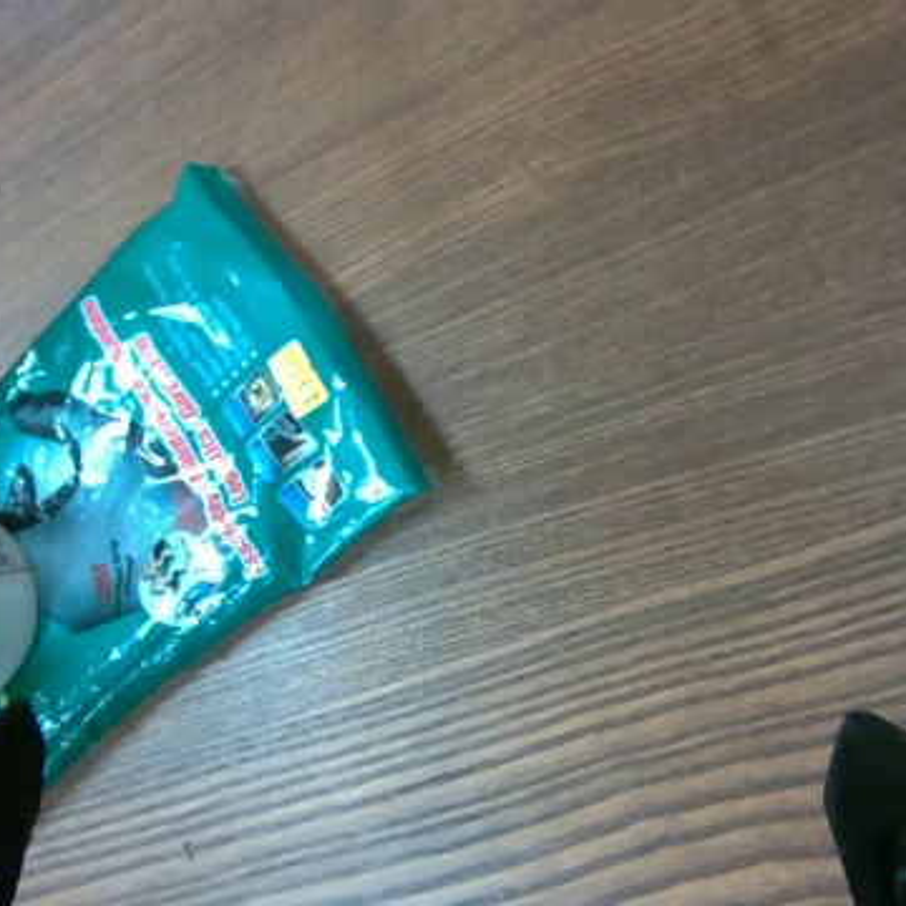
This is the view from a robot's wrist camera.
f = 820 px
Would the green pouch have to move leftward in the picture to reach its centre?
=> No
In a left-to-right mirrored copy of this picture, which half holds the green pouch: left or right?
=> Right
